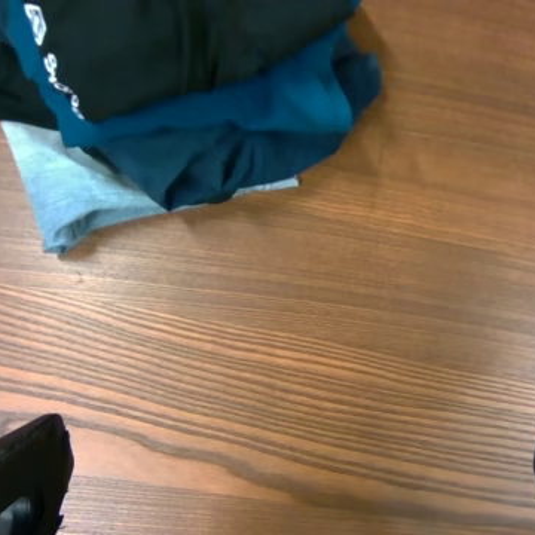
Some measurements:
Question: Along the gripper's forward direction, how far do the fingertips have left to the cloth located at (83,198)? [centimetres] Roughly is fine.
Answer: 31 centimetres.

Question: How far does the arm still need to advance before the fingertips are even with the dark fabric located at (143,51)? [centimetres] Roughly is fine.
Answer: 26 centimetres.

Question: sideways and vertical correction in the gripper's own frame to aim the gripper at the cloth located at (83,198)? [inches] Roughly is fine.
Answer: Left by 7 inches, down by 2 inches.

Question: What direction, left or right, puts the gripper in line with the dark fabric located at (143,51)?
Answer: Left.

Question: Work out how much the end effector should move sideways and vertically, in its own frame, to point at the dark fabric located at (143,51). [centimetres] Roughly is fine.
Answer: Left by 10 centimetres, up by 6 centimetres.

